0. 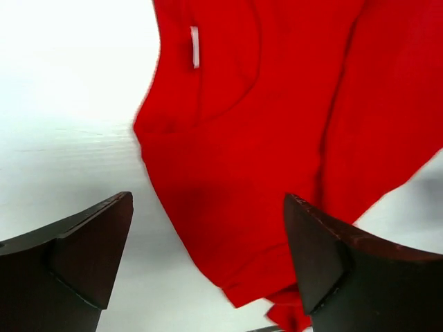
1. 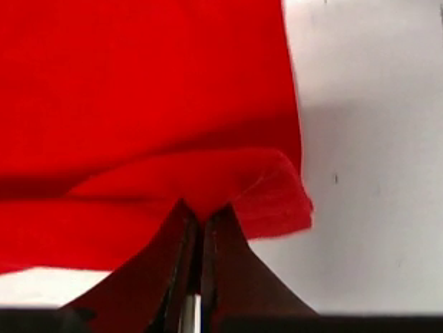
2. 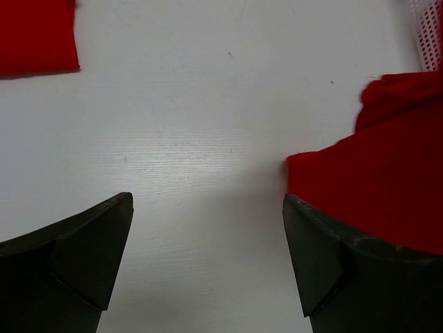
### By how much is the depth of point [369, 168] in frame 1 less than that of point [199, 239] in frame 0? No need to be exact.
2 inches

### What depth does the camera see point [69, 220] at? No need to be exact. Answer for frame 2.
around 4 inches

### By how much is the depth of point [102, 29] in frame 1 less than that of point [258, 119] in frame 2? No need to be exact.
11 inches

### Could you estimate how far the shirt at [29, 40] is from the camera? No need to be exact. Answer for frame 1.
around 8 inches

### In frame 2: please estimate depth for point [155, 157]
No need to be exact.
around 16 inches

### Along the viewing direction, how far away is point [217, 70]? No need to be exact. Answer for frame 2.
around 18 inches

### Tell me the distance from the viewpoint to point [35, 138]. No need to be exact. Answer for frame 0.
around 8 inches

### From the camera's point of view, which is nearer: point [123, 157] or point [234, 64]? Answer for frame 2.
point [123, 157]

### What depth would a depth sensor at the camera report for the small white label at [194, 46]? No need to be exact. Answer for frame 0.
around 9 inches

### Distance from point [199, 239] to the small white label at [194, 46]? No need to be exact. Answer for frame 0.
around 7 inches

